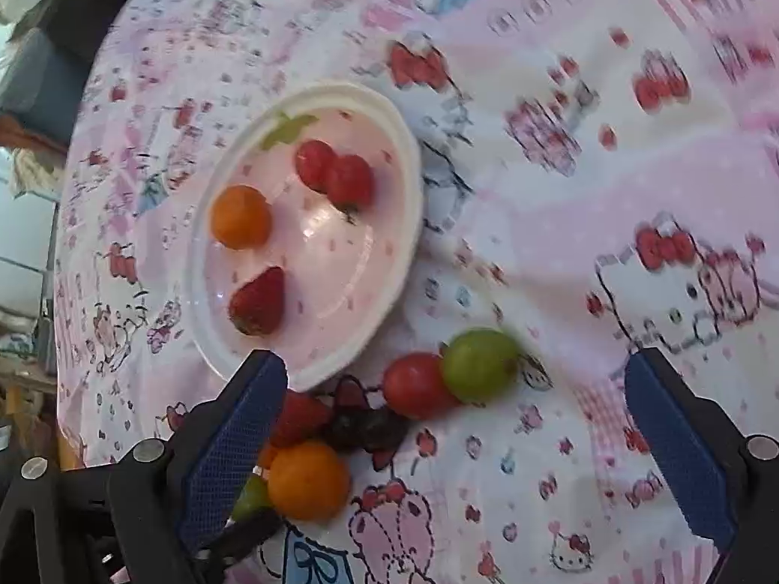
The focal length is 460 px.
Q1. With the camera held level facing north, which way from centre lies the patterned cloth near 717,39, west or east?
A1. east

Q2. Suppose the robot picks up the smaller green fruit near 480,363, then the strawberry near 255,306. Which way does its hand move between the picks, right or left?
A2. left

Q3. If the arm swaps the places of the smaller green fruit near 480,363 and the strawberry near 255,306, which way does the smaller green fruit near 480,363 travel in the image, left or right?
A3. left

